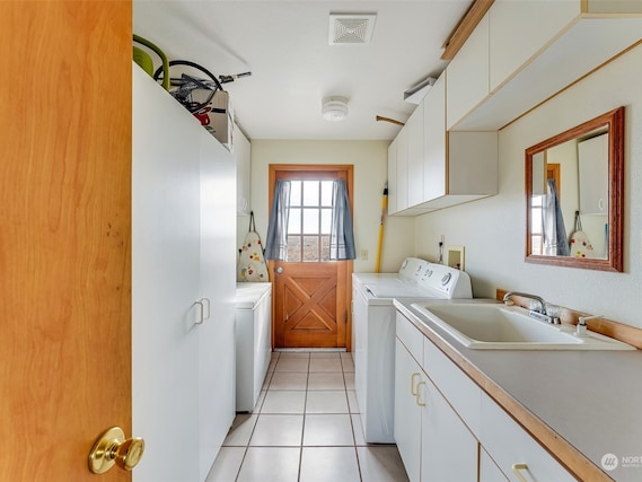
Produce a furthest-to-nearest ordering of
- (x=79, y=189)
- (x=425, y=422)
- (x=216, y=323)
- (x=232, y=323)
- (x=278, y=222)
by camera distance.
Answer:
1. (x=278, y=222)
2. (x=232, y=323)
3. (x=216, y=323)
4. (x=425, y=422)
5. (x=79, y=189)

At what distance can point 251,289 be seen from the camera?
274cm

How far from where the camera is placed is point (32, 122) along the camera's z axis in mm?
416

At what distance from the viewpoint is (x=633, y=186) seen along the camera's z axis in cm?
99

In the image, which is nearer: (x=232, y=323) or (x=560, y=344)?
(x=560, y=344)

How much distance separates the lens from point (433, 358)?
118cm

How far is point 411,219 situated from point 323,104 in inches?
63.0

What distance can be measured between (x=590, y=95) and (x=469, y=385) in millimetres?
1155

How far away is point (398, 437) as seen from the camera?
171 centimetres

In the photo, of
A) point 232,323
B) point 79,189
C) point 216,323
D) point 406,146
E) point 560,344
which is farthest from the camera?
point 406,146

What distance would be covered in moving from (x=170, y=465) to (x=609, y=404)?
1.36 metres

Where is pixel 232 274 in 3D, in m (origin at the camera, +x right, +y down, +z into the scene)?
(-0.57, 0.22, 2.01)

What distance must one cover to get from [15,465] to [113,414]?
8.0 inches

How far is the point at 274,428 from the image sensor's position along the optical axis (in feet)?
6.71

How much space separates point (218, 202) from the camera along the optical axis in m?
1.68

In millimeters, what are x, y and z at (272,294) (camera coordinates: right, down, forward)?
(-521, 568, 3300)

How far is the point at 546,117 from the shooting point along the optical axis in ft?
4.53

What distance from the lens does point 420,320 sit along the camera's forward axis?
1329 millimetres

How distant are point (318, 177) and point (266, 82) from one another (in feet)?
4.47

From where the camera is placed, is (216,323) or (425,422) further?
(216,323)

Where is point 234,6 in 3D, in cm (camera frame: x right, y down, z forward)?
(-40, -108, 142)

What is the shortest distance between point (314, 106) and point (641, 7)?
1950mm
